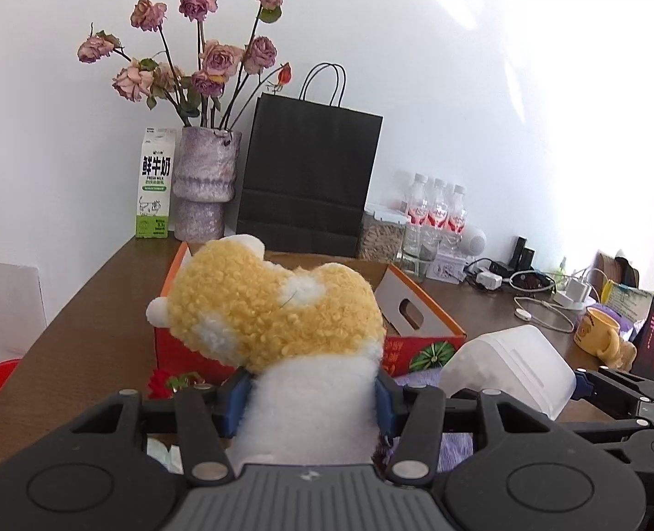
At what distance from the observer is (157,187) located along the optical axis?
0.631 meters

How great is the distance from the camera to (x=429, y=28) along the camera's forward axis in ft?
2.279

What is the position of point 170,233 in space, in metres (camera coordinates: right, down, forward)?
(-0.346, -0.074, 0.704)

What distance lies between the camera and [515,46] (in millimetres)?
741

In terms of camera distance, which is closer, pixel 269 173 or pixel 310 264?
pixel 310 264

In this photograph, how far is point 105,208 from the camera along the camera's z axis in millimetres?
703

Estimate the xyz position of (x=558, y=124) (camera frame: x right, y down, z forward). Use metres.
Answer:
(0.745, -0.463, 0.851)

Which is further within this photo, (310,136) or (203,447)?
(310,136)

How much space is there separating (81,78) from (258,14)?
0.498 m

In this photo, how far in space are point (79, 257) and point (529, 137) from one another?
4.296 ft

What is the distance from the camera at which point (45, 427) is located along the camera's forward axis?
0.621ft

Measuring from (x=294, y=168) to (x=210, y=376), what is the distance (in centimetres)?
47.8

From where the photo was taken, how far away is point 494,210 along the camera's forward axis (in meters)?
0.909

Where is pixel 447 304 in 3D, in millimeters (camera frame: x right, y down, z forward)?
(237, 75, 646)

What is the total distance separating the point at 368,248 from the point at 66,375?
62.8 centimetres

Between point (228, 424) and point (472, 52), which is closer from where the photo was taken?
point (228, 424)

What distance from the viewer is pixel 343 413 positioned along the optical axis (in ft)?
0.363

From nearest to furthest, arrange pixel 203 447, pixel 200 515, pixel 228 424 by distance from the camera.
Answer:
1. pixel 200 515
2. pixel 203 447
3. pixel 228 424

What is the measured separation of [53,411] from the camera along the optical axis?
0.208 meters

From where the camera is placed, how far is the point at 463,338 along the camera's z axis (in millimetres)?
361

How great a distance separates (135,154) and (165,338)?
604 mm

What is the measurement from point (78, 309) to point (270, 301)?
38.3cm

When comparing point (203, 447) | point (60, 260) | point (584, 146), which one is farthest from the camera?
point (584, 146)
